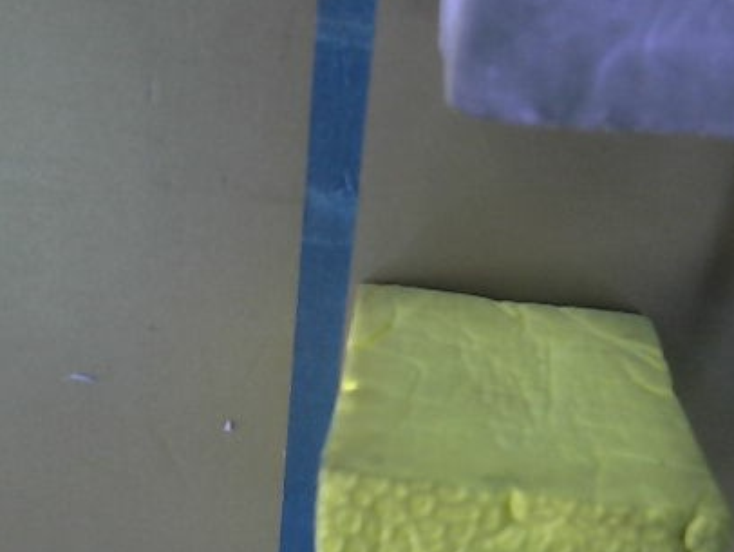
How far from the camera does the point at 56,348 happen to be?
0.177 metres

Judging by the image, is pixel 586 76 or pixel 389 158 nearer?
pixel 586 76

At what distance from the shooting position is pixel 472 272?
164mm

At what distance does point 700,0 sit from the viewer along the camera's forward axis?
0.086m

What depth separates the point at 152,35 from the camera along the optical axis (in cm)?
14.9

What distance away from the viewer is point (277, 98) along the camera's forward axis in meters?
0.153

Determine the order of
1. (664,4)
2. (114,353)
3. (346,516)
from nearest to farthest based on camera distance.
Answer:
(664,4) < (346,516) < (114,353)

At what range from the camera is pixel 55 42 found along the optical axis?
0.151 meters

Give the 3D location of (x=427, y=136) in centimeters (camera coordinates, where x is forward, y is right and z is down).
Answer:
(15.4, 1.1, -2.5)

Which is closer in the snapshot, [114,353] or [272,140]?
[272,140]

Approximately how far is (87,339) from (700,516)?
124 mm

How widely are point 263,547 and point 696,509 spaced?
0.115m

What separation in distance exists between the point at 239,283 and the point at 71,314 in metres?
0.036

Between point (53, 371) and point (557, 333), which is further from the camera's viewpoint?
point (53, 371)

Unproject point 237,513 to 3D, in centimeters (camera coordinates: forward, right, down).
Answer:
(19.3, -3.0, 5.5)

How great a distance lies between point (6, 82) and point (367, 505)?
0.100 meters

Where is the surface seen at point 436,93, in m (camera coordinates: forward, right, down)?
(0.150, 0.012, -0.032)

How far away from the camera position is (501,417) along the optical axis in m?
0.128

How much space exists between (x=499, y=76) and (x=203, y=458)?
4.95 inches

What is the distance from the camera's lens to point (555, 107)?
9.1 cm

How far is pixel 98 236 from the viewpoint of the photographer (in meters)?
0.166

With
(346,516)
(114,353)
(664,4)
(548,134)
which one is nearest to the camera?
(664,4)
